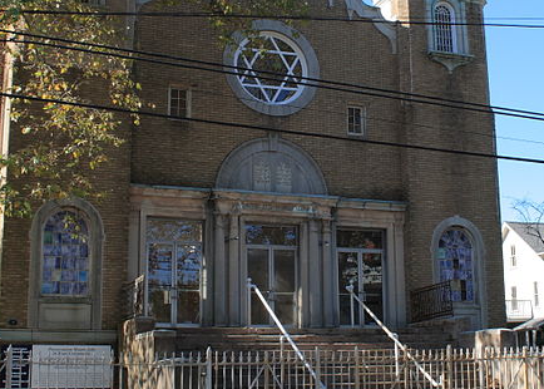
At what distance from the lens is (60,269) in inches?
763

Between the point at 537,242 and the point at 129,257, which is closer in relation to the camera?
the point at 129,257

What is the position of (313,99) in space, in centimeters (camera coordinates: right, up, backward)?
(103, 233, -2290)

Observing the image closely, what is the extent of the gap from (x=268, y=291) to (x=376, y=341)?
293cm

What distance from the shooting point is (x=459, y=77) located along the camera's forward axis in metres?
24.3

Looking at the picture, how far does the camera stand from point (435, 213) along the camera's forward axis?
23.1 metres

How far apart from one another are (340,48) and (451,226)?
5.29 m

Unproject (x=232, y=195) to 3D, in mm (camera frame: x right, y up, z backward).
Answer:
(-897, -12, -21208)

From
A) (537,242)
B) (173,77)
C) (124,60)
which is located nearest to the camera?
(124,60)

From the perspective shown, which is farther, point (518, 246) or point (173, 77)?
point (518, 246)

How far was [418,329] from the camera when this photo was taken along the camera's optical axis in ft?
70.3

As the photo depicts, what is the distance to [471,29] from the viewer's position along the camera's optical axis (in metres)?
24.8

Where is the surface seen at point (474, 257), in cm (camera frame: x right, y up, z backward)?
(507, -158, -2335)

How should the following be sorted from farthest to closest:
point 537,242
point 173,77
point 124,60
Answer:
point 537,242 > point 173,77 > point 124,60

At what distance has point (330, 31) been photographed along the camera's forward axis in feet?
77.1

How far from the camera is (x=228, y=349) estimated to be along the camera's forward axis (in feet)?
60.7

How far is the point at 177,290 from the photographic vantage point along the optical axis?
2097 centimetres

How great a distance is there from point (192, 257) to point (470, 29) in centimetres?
985

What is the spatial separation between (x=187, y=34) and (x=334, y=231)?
5824 millimetres

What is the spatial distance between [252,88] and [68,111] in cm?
595

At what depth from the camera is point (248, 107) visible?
22191mm

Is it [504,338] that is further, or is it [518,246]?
[518,246]

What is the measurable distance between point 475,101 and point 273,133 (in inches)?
227
